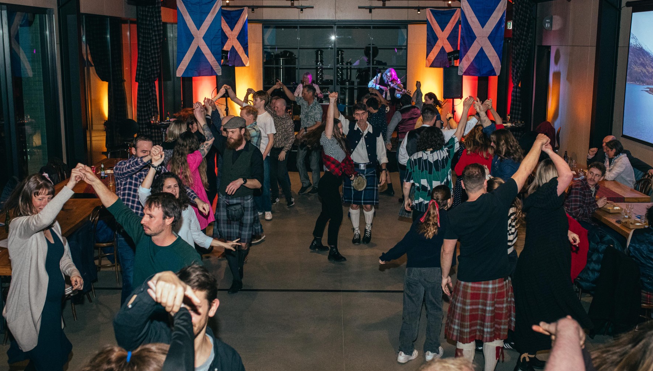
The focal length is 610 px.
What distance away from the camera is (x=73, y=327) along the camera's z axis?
530cm

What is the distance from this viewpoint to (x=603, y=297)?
4.84m

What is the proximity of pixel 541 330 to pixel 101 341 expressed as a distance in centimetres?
391

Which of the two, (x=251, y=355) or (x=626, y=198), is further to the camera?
(x=626, y=198)

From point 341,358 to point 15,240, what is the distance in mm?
2512

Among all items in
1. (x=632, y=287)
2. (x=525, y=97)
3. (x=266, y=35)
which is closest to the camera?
(x=632, y=287)

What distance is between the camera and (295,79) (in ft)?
49.5

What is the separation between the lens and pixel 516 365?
14.7 ft

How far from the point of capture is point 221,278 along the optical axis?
650cm

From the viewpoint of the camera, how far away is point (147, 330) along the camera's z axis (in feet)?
8.31

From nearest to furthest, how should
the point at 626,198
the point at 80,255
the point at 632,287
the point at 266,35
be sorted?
the point at 632,287, the point at 80,255, the point at 626,198, the point at 266,35

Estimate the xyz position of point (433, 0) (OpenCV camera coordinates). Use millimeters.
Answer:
(2533, -4381, 14472)

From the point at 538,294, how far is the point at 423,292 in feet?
2.70

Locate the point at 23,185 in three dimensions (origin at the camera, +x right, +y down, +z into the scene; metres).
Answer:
(-1.90, 0.00, 3.83)

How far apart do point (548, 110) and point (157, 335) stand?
34.8 ft

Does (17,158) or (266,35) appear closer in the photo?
(17,158)

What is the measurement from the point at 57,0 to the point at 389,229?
596 cm

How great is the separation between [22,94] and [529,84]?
888 centimetres

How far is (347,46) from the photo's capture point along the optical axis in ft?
49.9

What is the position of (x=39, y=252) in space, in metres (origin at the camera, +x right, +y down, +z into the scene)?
(-1.70, 0.40, 3.62)

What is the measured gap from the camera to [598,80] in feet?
29.9

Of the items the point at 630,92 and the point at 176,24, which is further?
the point at 176,24

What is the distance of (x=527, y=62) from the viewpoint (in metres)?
11.9
